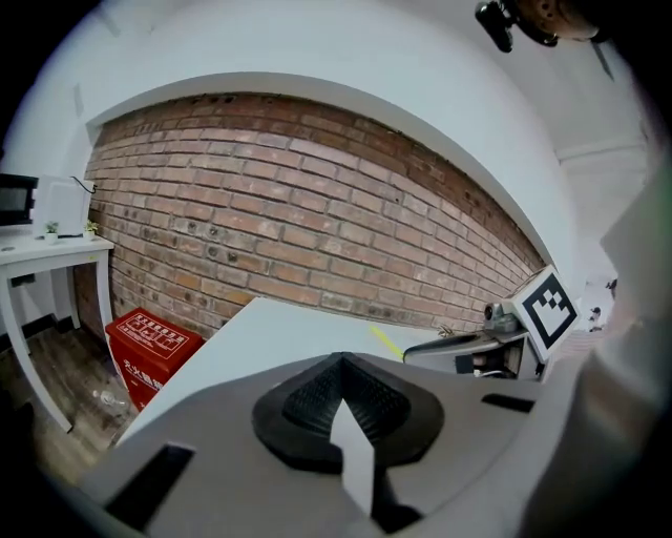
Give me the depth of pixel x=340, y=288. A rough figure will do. 516mm
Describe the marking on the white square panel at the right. Black-and-white pixelated marker
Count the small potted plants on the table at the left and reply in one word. Two
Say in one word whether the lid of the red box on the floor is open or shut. Shut
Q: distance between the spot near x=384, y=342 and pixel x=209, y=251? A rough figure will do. 611mm
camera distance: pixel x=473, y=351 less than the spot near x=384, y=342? yes
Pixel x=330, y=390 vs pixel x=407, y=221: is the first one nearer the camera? yes
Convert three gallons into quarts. 12 quarts
